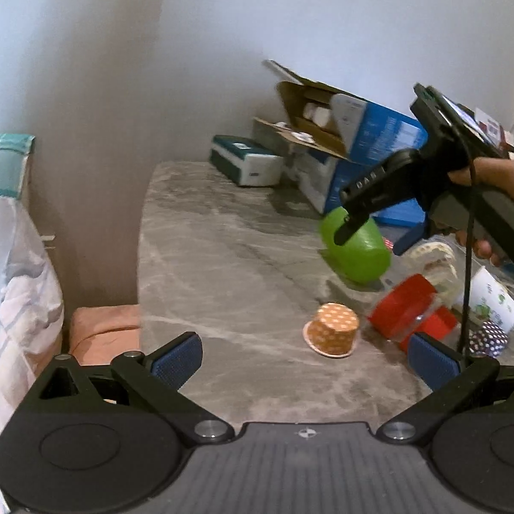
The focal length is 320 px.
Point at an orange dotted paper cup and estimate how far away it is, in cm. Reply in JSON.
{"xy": [333, 329], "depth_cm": 26.0}
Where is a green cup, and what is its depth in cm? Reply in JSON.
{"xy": [358, 249], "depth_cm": 36.0}
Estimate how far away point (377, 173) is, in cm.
21.6
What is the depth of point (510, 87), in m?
0.839
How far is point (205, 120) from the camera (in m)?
0.588
